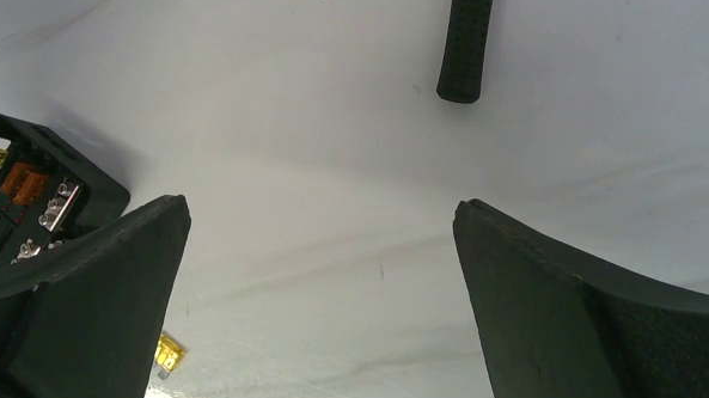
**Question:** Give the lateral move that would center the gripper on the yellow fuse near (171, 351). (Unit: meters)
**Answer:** 0.080 m left

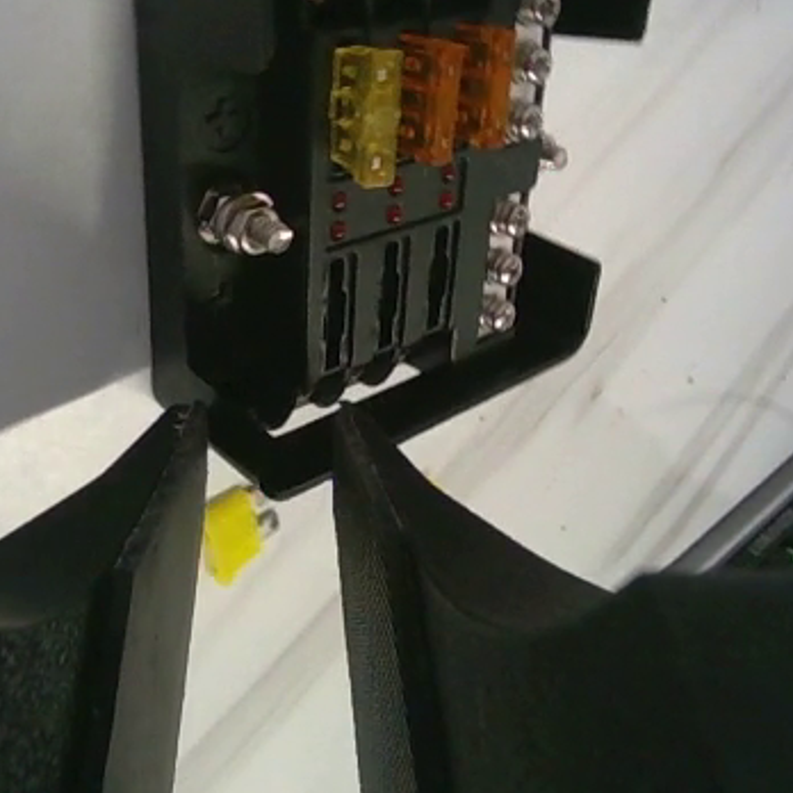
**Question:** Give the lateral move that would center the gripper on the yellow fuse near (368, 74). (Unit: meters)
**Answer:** 0.020 m right

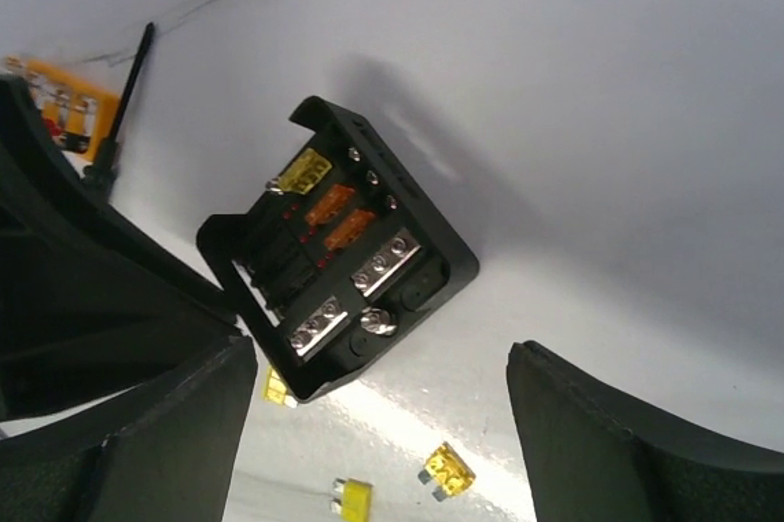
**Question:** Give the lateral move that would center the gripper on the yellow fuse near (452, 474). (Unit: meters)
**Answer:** 0.030 m right

